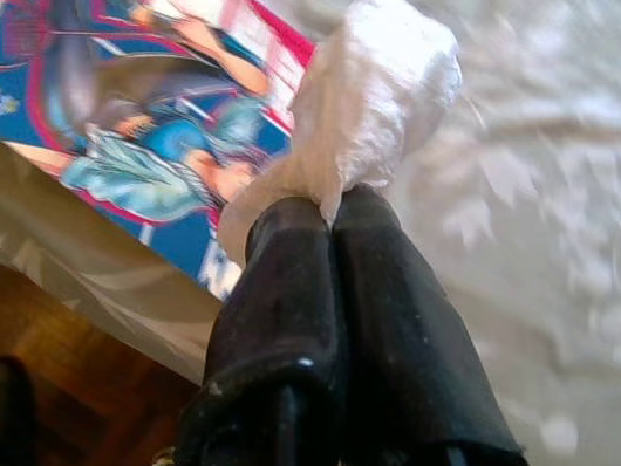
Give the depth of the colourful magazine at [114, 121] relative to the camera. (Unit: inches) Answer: roughly 9.8 in
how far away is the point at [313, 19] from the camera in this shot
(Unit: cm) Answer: roughly 27.7 cm
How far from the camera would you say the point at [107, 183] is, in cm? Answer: roughly 24.1 cm
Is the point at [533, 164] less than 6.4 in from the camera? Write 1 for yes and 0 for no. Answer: 0
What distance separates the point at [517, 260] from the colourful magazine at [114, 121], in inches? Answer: roughly 9.9 in
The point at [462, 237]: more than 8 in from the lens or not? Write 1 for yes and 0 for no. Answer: 1
